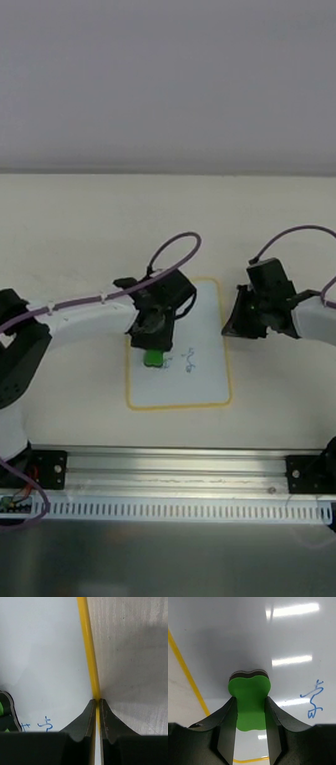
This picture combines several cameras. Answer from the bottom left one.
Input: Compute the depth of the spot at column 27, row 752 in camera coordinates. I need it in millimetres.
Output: 32 mm
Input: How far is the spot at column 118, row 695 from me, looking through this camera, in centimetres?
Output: 14.0 cm
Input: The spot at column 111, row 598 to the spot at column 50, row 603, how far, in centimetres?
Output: 5.5 cm
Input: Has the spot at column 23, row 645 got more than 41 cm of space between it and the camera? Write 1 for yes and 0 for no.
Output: 0
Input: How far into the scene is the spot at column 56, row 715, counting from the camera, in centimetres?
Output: 19.5 cm
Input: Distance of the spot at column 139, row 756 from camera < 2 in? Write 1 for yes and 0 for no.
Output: 1
